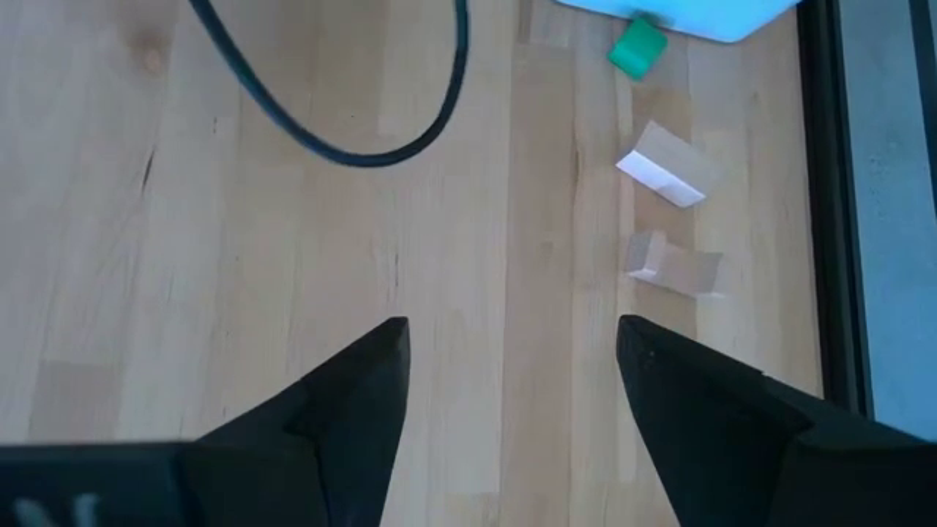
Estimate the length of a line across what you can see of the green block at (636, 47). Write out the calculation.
Physical size ≈ 3.2 cm
Edge pixels: (620, 36), (655, 60)
Size in the image = √((655 − 620)² + (60 − 36)²) = 42 px
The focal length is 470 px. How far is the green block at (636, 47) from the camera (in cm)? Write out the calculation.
Distance from the camera = focal length × physical size / size in the image = 470 × 3.2 / 42 = 35.8 cm
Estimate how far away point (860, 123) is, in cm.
139.9
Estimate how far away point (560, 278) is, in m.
0.334
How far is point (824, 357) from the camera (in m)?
0.351
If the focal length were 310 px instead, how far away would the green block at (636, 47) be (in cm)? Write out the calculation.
Distance from the camera = focal length × physical size / size in the image = 310 × 3.2 / 42 = 23.6 cm
